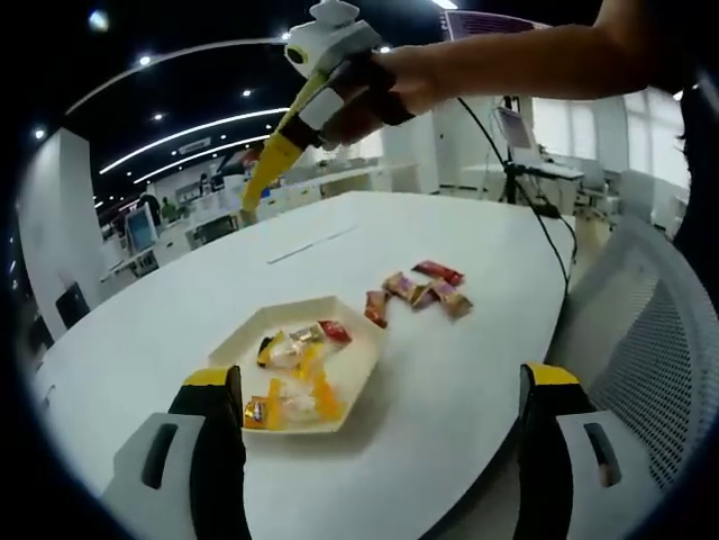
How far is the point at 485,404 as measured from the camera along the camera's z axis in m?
0.178

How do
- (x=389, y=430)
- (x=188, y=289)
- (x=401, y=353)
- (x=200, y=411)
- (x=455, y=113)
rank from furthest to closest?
(x=455, y=113) > (x=188, y=289) > (x=401, y=353) > (x=389, y=430) > (x=200, y=411)

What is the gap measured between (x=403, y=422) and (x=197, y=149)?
6928mm

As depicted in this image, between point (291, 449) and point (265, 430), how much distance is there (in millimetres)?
29

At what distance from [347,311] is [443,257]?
0.248 meters

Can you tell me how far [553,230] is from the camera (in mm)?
514

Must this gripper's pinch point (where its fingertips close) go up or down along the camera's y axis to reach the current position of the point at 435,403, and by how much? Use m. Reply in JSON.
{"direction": "down", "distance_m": 0.077}

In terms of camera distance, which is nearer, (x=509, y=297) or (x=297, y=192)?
(x=509, y=297)

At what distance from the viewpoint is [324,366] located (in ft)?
0.808

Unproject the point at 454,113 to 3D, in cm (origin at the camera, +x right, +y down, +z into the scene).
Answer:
(165.2, -323.2, 401.2)

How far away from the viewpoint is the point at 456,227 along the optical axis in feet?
1.976

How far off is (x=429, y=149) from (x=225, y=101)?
4.189 meters

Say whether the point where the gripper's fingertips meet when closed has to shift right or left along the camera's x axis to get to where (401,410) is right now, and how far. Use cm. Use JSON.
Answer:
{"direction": "right", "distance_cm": 2.7}

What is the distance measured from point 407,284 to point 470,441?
241 millimetres

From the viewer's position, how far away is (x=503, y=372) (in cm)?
20.4

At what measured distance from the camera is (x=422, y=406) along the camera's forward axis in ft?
0.629

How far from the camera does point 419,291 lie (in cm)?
33.3

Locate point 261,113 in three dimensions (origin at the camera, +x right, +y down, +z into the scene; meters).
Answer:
(-2.552, -3.444, 4.018)

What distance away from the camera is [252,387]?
0.216 metres

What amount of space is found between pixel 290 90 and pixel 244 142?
2214 millimetres

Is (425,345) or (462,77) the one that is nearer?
(462,77)

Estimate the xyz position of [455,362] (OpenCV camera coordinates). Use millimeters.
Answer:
(87, 103, 232)

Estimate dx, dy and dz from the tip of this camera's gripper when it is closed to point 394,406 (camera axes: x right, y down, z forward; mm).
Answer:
(21, 81, 72)

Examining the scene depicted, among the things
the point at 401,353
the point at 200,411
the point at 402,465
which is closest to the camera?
the point at 200,411

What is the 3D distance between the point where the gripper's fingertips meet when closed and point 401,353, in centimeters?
14.5

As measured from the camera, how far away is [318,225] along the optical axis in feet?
2.620
